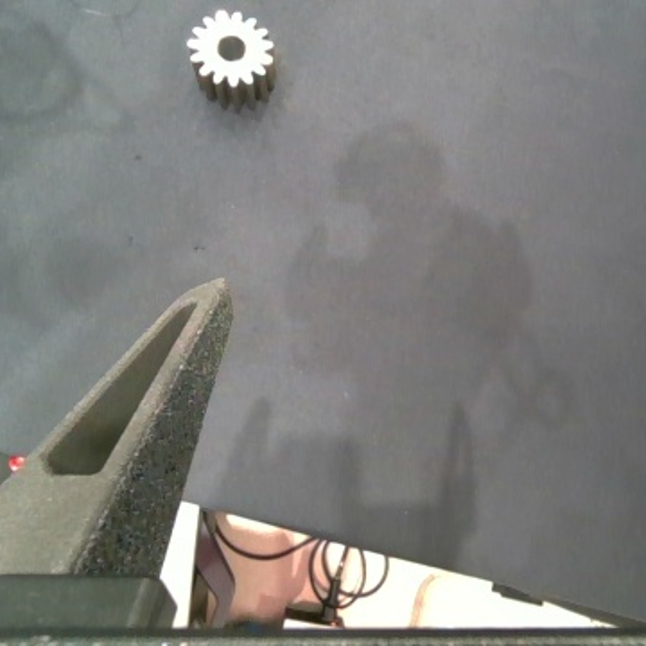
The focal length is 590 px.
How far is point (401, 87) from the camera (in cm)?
33.9
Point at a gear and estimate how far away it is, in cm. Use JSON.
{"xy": [234, 51], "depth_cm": 30.6}
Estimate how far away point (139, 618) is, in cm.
5.9
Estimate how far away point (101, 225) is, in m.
0.30
